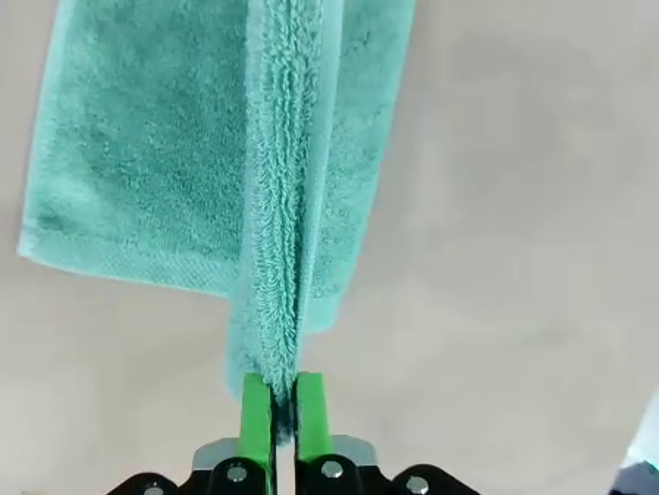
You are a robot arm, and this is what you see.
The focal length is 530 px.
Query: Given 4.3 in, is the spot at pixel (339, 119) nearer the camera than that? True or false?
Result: False.
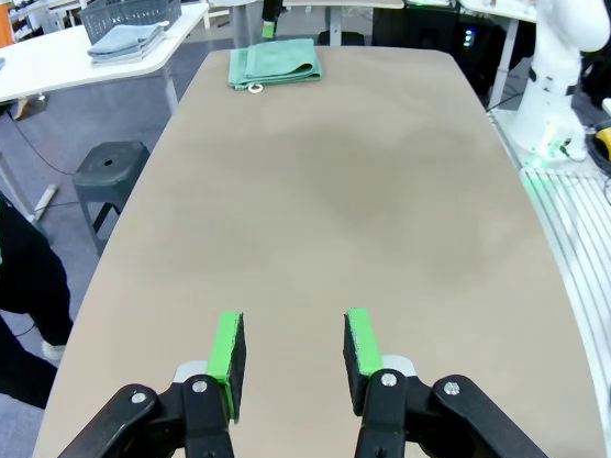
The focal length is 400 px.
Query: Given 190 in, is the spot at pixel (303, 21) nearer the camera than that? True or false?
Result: True.
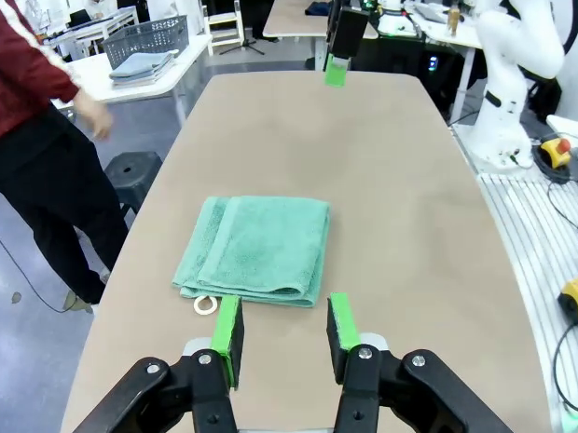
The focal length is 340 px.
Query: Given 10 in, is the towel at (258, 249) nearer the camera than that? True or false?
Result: False.
